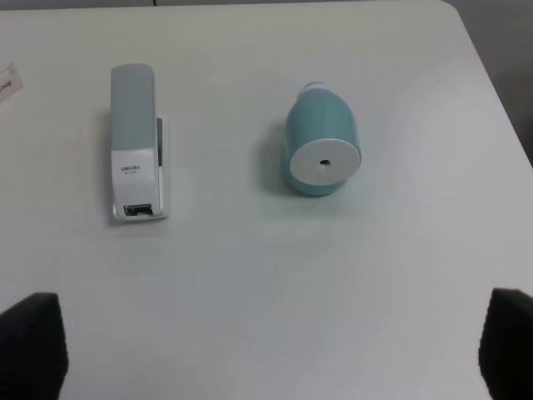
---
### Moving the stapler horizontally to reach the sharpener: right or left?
right

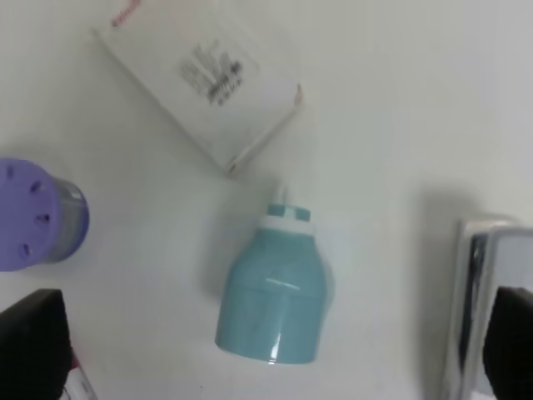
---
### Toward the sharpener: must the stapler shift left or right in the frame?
left

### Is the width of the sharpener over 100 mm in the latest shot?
no

